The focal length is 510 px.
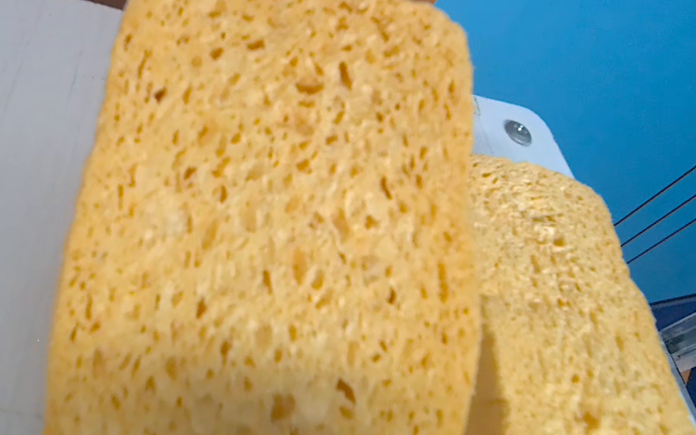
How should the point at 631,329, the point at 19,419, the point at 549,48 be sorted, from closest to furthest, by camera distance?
the point at 19,419
the point at 631,329
the point at 549,48

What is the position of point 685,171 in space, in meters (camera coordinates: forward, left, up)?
(0.569, -0.306, 0.042)

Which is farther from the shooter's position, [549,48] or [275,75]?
[549,48]

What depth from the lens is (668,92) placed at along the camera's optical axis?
484mm

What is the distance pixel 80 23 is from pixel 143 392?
0.153 meters

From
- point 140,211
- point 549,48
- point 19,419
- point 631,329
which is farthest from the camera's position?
point 549,48

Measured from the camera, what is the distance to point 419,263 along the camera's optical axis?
78 mm

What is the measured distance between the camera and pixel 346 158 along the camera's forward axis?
78 millimetres

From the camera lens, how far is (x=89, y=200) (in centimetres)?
6.7

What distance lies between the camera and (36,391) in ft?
0.332

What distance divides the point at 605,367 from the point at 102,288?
0.117 meters

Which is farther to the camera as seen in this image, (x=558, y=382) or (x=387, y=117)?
(x=558, y=382)

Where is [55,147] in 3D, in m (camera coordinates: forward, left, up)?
(0.136, 0.087, 0.020)

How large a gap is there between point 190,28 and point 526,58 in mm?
399

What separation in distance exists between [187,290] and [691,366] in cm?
91.9

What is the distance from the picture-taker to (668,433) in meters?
0.132

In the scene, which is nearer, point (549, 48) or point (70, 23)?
point (70, 23)

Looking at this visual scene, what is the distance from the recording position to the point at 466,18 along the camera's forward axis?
396mm

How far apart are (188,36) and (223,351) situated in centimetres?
4.5

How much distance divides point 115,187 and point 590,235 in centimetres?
13.6

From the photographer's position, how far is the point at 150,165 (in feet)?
0.229

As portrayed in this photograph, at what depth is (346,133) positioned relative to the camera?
7.9 centimetres

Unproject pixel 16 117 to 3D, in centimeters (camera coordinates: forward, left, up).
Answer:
(13.6, 10.0, 2.8)
